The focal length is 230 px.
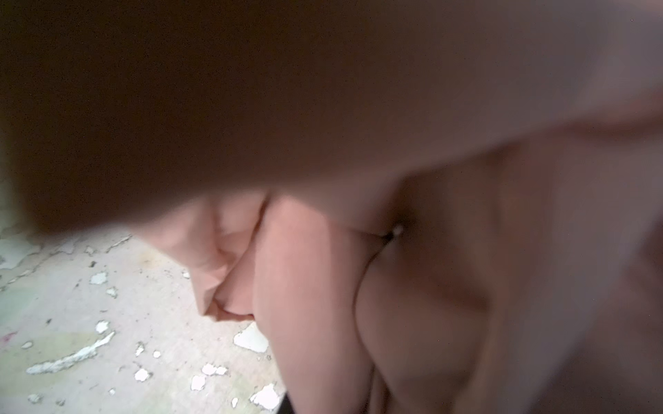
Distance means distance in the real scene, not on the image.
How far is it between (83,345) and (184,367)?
0.05 metres

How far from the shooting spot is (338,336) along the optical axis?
0.07 m

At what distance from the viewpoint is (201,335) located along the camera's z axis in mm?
143

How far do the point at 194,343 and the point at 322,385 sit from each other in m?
0.11

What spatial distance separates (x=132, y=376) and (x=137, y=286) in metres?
0.05

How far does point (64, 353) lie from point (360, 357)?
168 millimetres

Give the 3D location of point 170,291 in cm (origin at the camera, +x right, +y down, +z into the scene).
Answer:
(-10.2, 4.4, 14.3)

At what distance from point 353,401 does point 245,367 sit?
0.352ft

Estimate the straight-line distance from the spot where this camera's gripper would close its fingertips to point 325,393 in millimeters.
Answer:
26

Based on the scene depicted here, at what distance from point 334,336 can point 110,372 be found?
14.6 centimetres

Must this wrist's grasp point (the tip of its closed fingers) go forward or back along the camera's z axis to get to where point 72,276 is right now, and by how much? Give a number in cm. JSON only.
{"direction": "forward", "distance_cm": 3.9}

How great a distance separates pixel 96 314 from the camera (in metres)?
0.13

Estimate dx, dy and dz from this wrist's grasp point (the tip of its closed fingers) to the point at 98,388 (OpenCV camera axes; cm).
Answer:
(-13.1, 3.9, 3.4)

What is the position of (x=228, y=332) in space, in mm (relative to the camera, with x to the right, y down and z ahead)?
(-68, 69, 146)

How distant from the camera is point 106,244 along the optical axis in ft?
0.45

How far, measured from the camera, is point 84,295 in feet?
0.44

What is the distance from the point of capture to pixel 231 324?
0.483ft

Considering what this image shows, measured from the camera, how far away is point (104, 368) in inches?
5.13

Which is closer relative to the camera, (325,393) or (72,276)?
(325,393)

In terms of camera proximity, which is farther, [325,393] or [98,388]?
[98,388]

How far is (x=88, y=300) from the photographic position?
0.13m

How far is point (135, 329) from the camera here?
0.14m

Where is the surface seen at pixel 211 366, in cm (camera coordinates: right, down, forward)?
(-7.6, 8.7, 14.2)
